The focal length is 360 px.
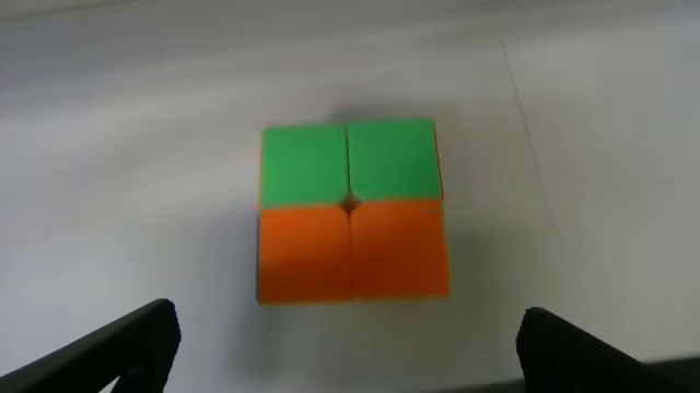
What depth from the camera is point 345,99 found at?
0.211 metres

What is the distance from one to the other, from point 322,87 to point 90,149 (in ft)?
0.476

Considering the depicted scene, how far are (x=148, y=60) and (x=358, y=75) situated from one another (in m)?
0.138

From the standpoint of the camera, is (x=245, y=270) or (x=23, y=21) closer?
(x=245, y=270)

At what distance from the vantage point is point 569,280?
0.573ft

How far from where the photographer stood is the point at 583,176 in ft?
0.621

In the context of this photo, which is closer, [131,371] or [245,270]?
[131,371]

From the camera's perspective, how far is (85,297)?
186 mm

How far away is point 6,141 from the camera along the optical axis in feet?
0.721

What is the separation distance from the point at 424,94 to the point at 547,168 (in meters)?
0.080

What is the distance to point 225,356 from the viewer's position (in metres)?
0.178

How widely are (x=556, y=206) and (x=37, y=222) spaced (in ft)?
0.937

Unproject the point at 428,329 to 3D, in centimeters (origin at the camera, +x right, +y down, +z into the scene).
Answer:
(3.9, 6.4, 17.7)

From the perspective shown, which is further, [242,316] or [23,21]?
[23,21]

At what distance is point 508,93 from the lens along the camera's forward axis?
207 millimetres

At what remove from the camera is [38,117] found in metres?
0.224

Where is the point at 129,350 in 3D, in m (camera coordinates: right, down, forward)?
(-0.048, 0.033, 0.077)

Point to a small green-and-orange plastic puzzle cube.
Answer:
(352, 211)
